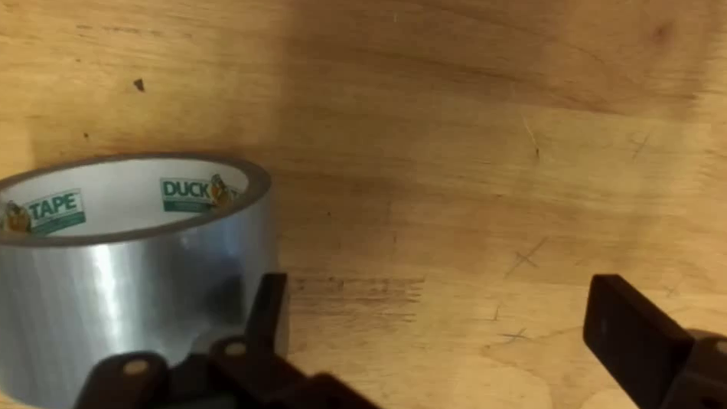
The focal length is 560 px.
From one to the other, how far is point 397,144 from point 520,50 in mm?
58

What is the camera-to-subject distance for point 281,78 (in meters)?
0.207

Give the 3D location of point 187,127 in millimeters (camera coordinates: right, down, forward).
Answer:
(-66, -29, 207)

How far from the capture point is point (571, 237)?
0.811 ft

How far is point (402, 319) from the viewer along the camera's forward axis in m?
0.249

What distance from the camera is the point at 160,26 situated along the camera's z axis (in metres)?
0.195

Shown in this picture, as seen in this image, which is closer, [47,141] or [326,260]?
[47,141]

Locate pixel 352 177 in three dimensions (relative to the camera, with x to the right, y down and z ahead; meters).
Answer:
(-0.005, -0.011, 0.223)

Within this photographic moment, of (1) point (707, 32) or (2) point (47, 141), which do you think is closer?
(2) point (47, 141)

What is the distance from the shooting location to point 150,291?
0.135 m

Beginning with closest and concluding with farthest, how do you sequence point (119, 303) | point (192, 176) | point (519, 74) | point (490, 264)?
point (119, 303)
point (192, 176)
point (519, 74)
point (490, 264)

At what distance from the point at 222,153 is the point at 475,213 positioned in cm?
10.6

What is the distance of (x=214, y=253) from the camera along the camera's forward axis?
144 mm

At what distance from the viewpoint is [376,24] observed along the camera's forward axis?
0.205m

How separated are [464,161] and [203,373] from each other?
0.481ft

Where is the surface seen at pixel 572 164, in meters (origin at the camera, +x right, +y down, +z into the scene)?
(0.085, -0.016, 0.236)

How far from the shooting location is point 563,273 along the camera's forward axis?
0.253m

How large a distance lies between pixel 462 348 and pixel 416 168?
90 millimetres

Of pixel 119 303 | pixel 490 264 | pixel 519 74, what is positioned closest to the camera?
pixel 119 303

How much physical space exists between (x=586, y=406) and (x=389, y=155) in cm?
16.6

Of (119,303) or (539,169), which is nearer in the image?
(119,303)

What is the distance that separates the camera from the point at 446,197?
0.232 meters

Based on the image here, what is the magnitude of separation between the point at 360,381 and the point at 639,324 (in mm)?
148
